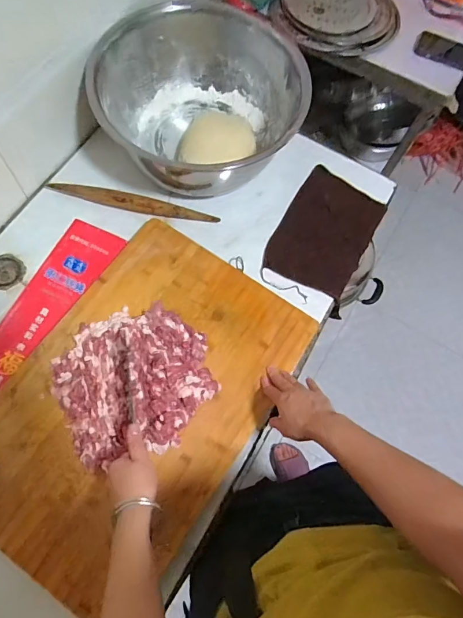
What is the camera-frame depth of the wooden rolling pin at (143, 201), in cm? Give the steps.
Edges: (47, 185), (220, 221)
Actual span parallel to the image plane ≈ 33.6 cm
Apparent span = sqrt((220 - 47)^2 + (221 - 185)^2) = 177 px
Focal length ≈ 400 px
Distance from the camera = focal length * actual span / apparent span = 400 * 33.6 / 177 = 75.9 cm
